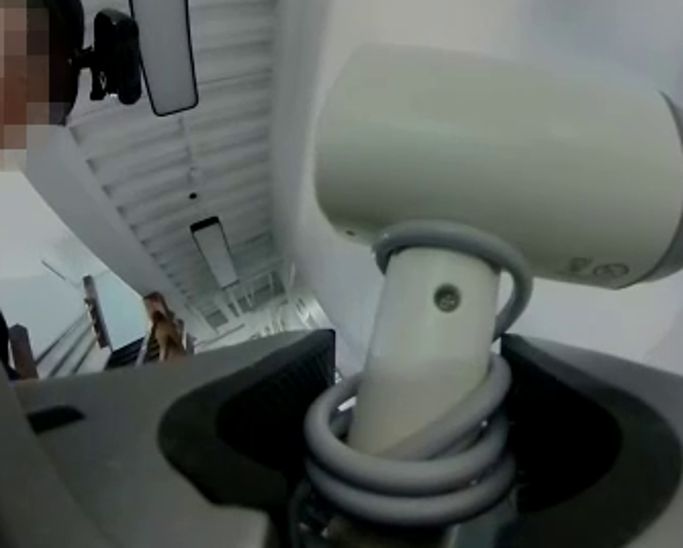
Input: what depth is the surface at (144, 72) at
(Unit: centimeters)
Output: The camera is 96.9 cm from the surface at (144, 72).
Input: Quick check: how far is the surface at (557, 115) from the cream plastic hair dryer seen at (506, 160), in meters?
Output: That's roughly 0.019 m.
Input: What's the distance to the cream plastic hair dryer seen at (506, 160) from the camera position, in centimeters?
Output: 6.1 cm from the camera.
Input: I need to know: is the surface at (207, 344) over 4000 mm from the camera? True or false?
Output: true
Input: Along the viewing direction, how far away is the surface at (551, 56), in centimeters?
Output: The depth is 40.0 cm.
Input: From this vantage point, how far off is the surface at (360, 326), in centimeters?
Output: Looks like 233.7 cm.
